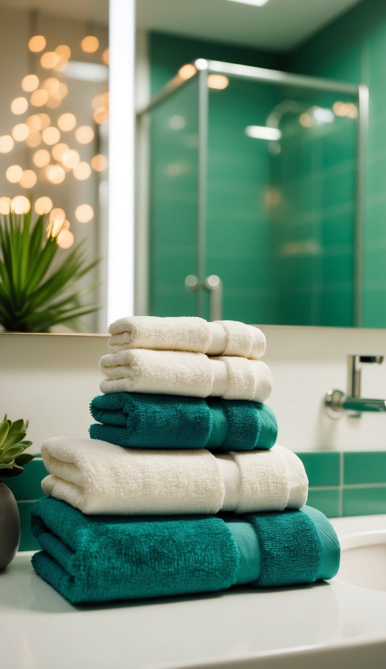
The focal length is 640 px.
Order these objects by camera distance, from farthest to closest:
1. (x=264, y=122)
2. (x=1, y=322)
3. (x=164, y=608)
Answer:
1. (x=264, y=122)
2. (x=1, y=322)
3. (x=164, y=608)

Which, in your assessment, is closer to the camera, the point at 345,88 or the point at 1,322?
the point at 1,322

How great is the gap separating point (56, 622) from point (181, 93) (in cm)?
89

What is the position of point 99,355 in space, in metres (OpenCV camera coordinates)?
(-0.16, 0.04, 1.08)

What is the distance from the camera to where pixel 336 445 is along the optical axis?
1275mm

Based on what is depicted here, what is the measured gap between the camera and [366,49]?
129cm

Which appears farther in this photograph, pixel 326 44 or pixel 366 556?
pixel 326 44

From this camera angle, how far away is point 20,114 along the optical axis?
1.04 metres

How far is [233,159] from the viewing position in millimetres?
1187

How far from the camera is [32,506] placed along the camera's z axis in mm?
857

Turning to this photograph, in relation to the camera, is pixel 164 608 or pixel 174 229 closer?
pixel 164 608

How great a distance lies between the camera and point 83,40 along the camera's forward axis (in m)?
1.08

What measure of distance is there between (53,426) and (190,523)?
388 millimetres

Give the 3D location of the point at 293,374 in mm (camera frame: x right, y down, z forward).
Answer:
(196, 77, 1238)

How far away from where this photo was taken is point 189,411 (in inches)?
29.5

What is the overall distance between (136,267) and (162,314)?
9 centimetres

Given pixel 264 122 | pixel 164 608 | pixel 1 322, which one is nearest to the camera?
pixel 164 608

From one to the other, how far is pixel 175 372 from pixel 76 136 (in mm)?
528

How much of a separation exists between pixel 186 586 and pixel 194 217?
657 mm

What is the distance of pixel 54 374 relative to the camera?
105 cm

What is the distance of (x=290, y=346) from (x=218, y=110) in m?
0.46

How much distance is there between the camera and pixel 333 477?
121 cm

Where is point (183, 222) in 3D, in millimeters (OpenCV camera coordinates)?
(-17, -202, 1140)
